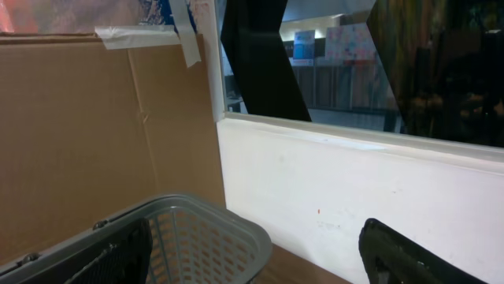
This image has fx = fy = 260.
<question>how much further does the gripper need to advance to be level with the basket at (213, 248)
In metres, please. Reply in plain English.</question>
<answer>Close to 0.276 metres.</answer>
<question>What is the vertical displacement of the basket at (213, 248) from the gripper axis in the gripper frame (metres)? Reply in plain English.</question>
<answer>0.321 metres down.</answer>
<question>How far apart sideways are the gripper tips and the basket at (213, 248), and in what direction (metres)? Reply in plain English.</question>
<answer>0.077 metres left, roughly.</answer>
